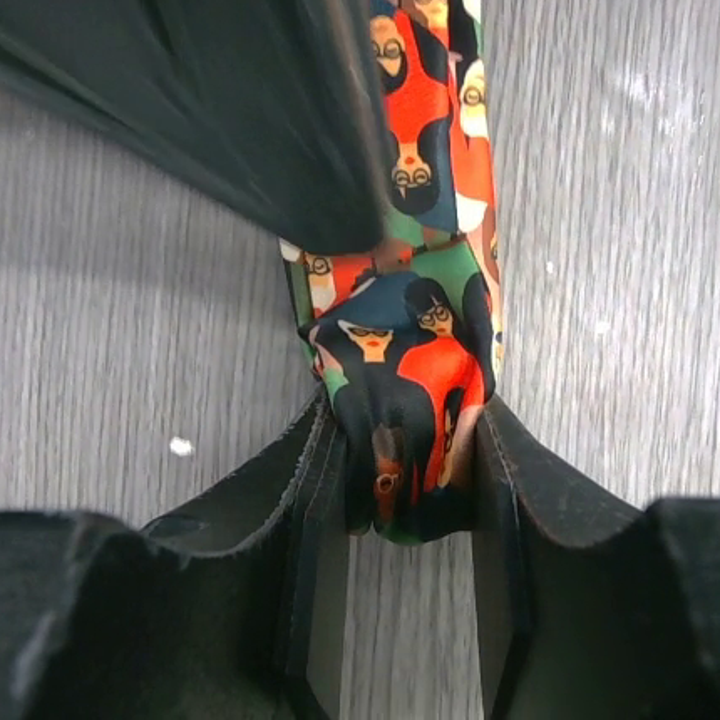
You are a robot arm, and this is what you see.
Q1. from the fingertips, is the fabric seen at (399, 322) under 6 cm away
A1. Yes

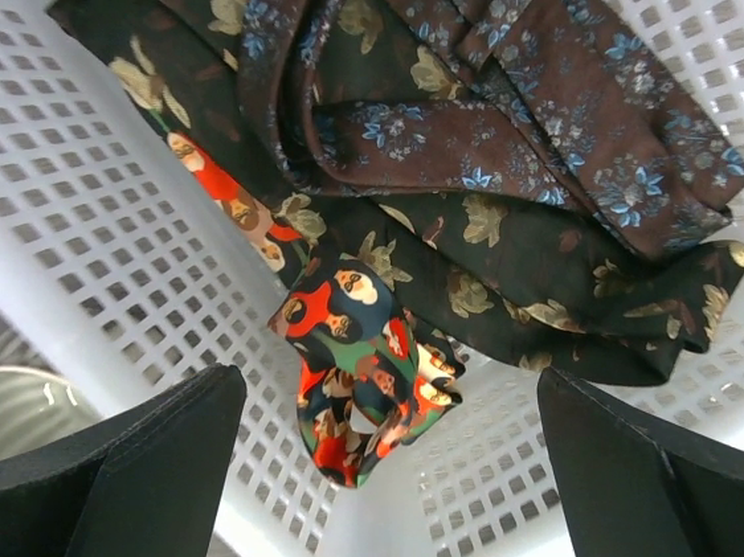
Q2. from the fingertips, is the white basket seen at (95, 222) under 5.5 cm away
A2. No

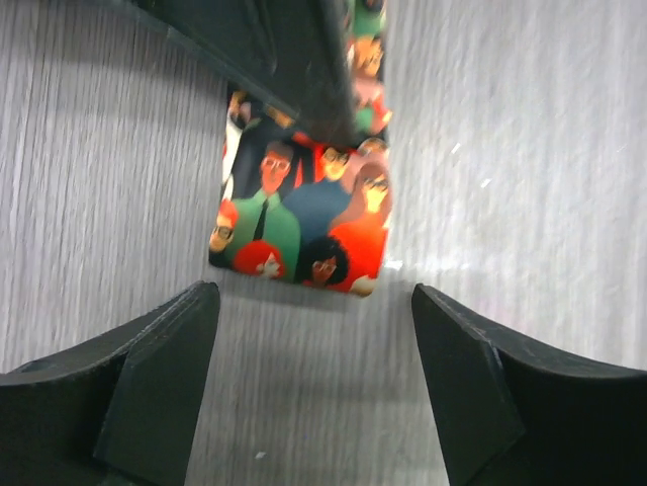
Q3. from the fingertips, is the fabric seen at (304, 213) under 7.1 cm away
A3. Yes

